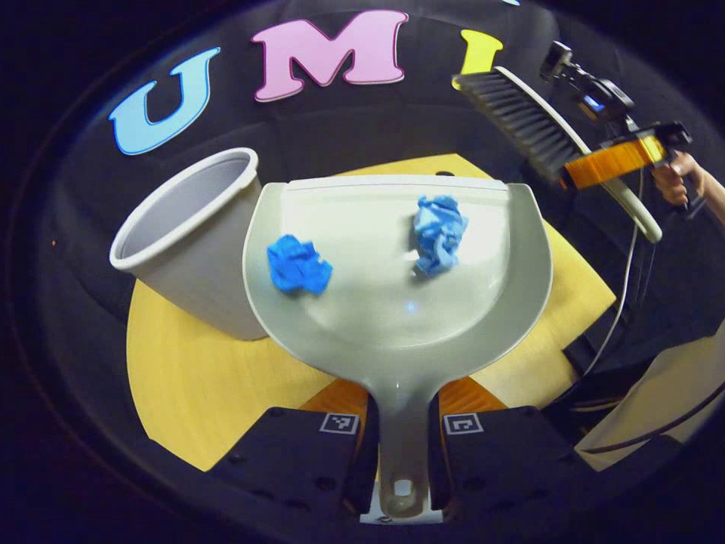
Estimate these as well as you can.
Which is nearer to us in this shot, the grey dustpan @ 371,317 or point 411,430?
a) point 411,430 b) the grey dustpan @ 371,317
a) point 411,430
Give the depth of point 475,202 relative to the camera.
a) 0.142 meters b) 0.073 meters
a) 0.142 meters
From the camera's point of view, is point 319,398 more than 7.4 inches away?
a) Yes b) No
b) No
